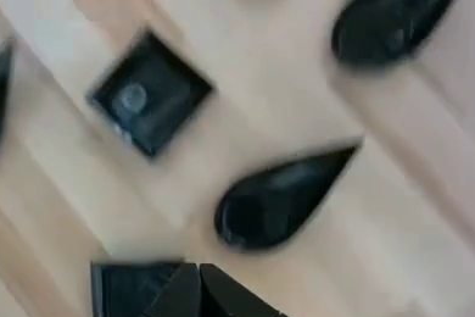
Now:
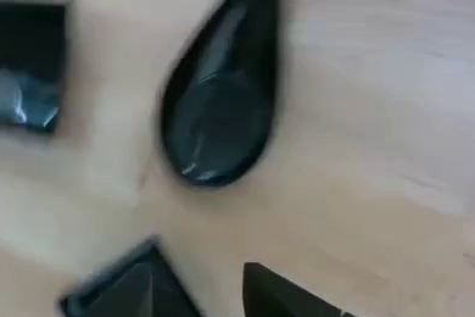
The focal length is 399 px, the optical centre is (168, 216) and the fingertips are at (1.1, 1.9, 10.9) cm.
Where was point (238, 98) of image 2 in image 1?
[279, 211]
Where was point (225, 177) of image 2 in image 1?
[246, 251]
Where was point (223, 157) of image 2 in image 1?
[250, 239]
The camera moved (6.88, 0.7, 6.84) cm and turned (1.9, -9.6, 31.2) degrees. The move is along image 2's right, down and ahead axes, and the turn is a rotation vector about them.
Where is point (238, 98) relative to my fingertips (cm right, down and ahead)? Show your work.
Same point in image 1: (279, 211)
Lens distortion: small
With the camera's turn undone = (279, 211) rotated by (-1.9, 9.6, -31.2) degrees = (335, 145)
Disparity in x = 335 − 238 = 97 px
Pixels from centre = 335 − 168 = 167 px
Depth = (focal length × move right − pixels from centre × move ahead) / disparity = (399 × 6.88 − 167 × 6.84) / 97 = (2745.12 − 1142.28) / 97 = 1602.84 / 97 = 16.5 cm
Right of the camera = (x − centre x) × depth / focal length = (238 − 168) × 16.5 / 399 = 2.9 cm
Down from the camera = (y − centre y) × depth / focal length = (98 − 216) × 16.5 / 399 = -4.9 cm
Offset = (right, down, depth) − fingertips = (2.9, -4.9, 16.5) − (1.1, 1.9, 10.9) = (1.8, -6.8, 5.6) cm
Between the fingers? no
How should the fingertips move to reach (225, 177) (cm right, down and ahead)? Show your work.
Same point in image 1: (246, 251)
Lens distortion: small
With the camera's turn undone = (246, 251) rotated by (-1.9, 9.6, -31.2) degrees = (326, 199)
Disparity in x = 326 − 225 = 101 px
Pixels from centre = 326 − 168 = 158 px
Depth = (focal length × move right − pixels from centre × move ahead) / disparity = (399 × 6.88 − 158 × 6.84) / 101 = (2745.12 − 1080.72) / 101 = 1664.4 / 101 = 16.5 cm
Right of the camera = (x − centre x) × depth / focal length = (225 − 168) × 16.5 / 399 = 2.4 cm
Down from the camera = (y − centre y) × depth / focal length = (177 − 216) × 16.5 / 399 = -1.6 cm
Offset = (right, down, depth) − fingertips = (2.4, -1.6, 16.5) − (1.1, 1.9, 10.9) = (1.3, -3.5, 5.6) cm
Between the fingers? no
